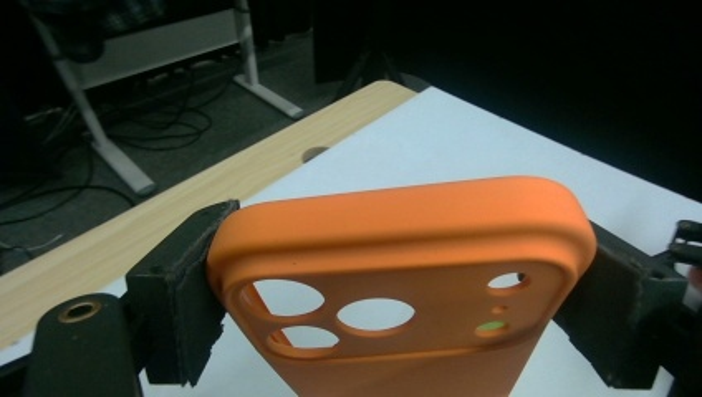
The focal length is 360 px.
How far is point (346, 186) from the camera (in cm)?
42.5
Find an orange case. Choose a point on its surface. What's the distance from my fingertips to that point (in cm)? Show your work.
Where the fingertips would meet: pixel (381, 222), depth ≈ 11.4 cm
Orange case: pixel (413, 243), depth ≈ 6.3 cm
Forward = object depth − fingertip depth = 6.3 − 11.4 = -5.1 cm
Right of the fingertips ≈ 0.1 cm
Down from the fingertips ≈ 0.0 cm
Distance = √(forward² + right² + down²) = √((-5.1)² + 0.1² + 0.0²) = 5.1 cm
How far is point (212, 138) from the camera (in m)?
1.607
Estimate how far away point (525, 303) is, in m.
0.074
